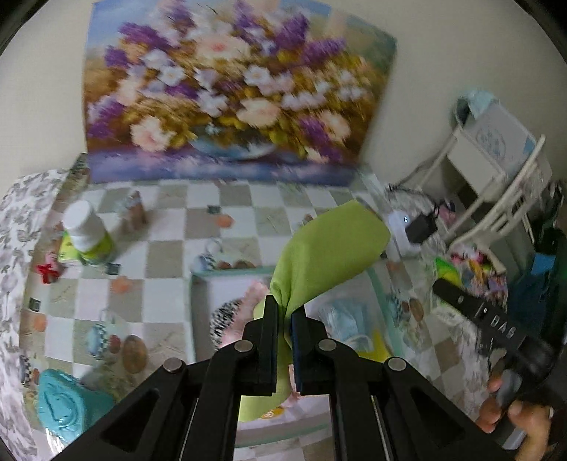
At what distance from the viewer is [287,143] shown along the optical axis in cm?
43.3

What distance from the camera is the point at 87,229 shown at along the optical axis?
0.213m

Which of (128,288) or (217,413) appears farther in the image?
(128,288)

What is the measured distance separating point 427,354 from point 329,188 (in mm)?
423

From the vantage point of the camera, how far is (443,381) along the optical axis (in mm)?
289

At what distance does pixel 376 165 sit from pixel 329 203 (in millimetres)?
268

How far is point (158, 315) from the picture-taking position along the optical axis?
10.25 inches

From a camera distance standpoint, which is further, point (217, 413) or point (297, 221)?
point (297, 221)

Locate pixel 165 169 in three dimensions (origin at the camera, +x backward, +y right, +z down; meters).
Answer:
(-0.395, -0.234, -0.125)

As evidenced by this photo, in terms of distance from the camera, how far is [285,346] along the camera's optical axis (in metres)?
0.111

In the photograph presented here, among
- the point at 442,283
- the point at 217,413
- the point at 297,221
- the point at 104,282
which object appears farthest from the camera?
the point at 297,221

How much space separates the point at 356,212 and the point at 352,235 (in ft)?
0.052

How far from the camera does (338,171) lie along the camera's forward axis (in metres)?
0.506

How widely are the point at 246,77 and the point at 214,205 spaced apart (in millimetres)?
241

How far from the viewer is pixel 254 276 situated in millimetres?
323

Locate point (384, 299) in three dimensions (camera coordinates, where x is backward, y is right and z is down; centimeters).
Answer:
(-33.8, 16.8, 11.3)

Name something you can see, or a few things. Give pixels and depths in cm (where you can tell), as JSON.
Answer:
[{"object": "red bow", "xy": [47, 272]}, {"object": "teal pouch", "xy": [65, 405]}, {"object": "shallow tray", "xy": [222, 276], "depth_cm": 30.4}, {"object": "lime-green cloth", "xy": [326, 248], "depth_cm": 11.1}, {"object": "flower painting", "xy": [226, 93], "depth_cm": 33.8}, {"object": "white-capped bottle", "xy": [87, 233], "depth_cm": 21.5}]

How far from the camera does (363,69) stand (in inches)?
13.81
